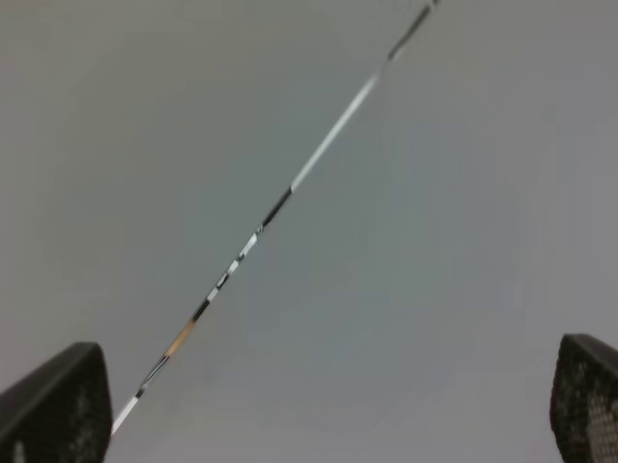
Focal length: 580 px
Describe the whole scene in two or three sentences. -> A smooth, plain grey surface fills most of the view, crossed by a thin diagonal strip with white, black and tan patches. Two dark, textured gripper fingers poke in at the lower left and lower right edges.
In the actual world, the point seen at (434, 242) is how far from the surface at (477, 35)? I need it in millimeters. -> 168 mm
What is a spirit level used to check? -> It is used to check whether a surface is perfectly horizontal or vertical.
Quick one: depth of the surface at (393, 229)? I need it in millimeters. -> 489 mm
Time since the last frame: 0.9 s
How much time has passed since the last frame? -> 0.9 seconds
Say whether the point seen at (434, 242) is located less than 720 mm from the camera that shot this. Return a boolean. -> true
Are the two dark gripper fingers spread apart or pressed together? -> They are spread apart.
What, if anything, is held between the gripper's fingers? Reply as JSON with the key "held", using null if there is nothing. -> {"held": null}
